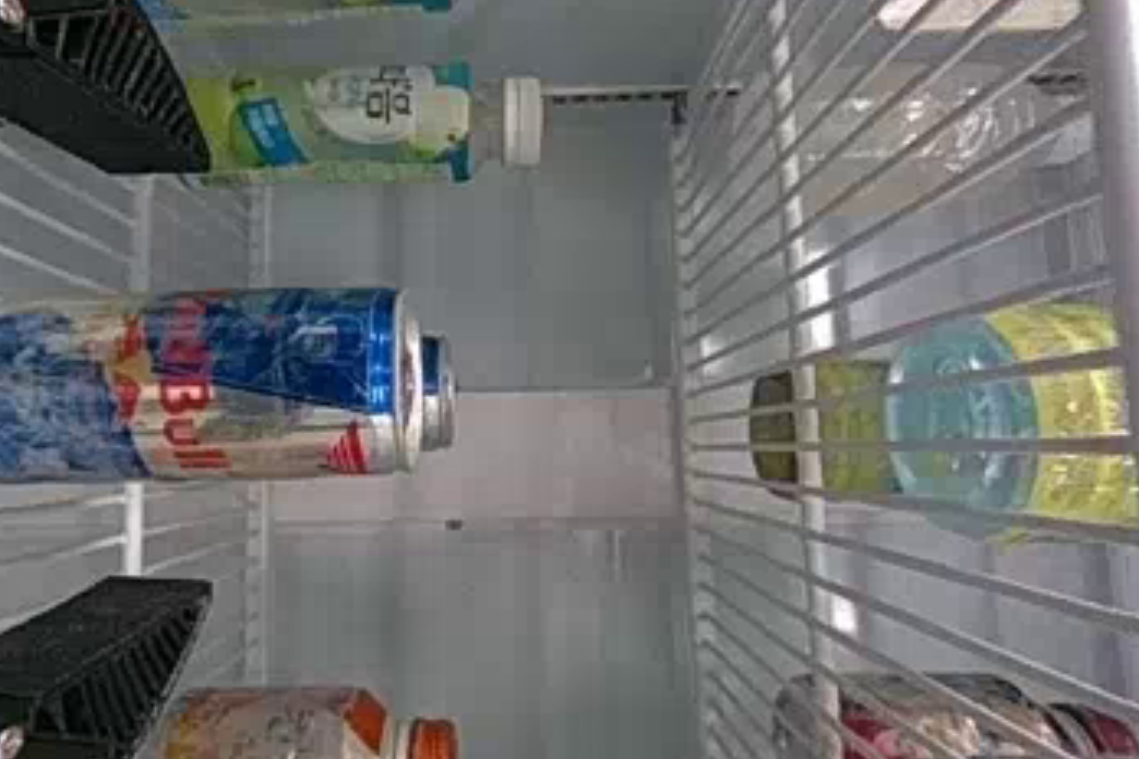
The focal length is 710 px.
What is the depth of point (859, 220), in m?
0.459
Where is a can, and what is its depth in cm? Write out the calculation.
Location: (194, 384)
Edge pixels: (156, 295), (161, 478)
Apparent size = √((161 − 156)² + (478 − 295)²) = 183 px
Real size ≈ 4.7 cm
Distance from the camera = focal length × real size ÷ apparent size = 710 × 4.7 ÷ 183 = 18.2 cm
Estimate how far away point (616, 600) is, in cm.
45.2
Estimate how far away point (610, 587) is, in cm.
45.3
